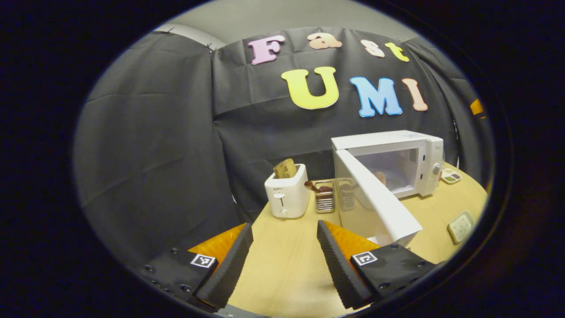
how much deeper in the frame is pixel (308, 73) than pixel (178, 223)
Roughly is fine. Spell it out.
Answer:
Twenty-three centimetres.
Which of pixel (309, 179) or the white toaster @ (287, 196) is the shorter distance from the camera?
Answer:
The white toaster @ (287, 196).
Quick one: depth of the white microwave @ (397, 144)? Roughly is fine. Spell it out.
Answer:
Thirty-four centimetres.
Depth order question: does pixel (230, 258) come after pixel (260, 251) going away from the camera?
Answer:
No.
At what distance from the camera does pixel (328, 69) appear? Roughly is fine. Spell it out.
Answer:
Sixty-nine centimetres.
